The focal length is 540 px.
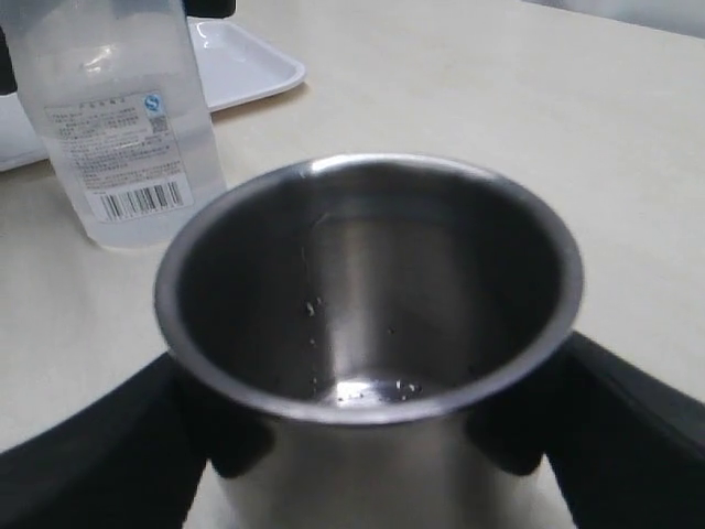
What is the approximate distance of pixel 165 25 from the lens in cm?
19.7

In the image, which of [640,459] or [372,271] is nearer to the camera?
[640,459]

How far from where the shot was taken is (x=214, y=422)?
0.089 meters

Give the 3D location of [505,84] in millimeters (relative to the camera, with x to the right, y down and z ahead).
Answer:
(102, -105, 364)

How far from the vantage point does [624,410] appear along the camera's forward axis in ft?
0.277

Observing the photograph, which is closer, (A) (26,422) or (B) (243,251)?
(B) (243,251)

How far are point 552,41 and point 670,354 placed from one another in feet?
1.048

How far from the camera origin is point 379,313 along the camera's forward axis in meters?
0.148

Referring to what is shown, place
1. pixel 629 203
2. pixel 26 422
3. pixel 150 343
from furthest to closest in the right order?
pixel 629 203
pixel 150 343
pixel 26 422

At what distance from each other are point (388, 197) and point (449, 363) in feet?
0.161

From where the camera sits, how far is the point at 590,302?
0.645ft

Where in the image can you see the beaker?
(116, 132)

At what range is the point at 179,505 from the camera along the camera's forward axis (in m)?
0.103

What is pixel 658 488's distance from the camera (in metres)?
0.079

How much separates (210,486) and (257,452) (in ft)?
0.255

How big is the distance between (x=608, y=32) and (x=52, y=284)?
16.78 inches

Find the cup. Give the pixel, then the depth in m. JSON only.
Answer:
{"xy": [364, 277], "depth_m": 0.143}

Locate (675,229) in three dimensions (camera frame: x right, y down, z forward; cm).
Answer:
(13.4, -0.5, 22.6)

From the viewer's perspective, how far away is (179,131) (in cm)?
21.5
